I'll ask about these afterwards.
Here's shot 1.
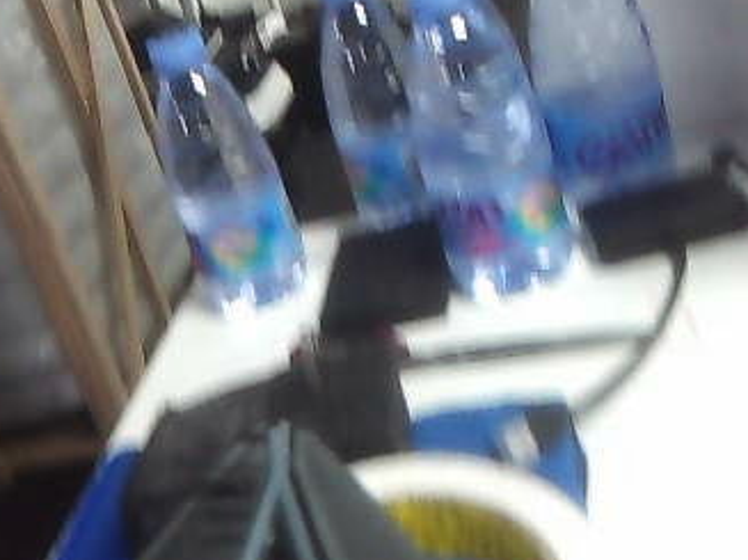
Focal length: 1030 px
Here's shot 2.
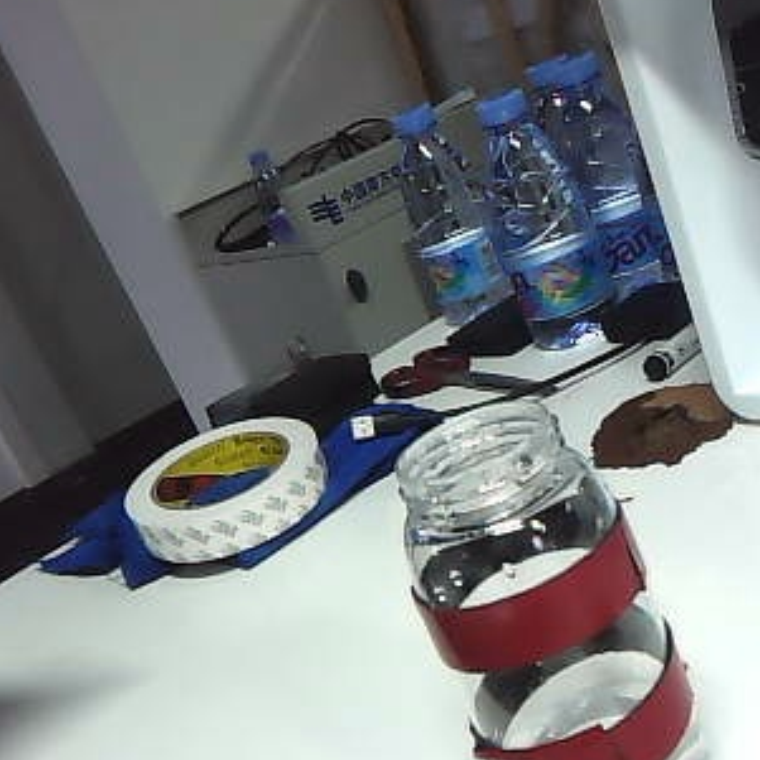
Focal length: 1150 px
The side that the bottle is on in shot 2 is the right.
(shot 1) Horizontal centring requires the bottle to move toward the right.
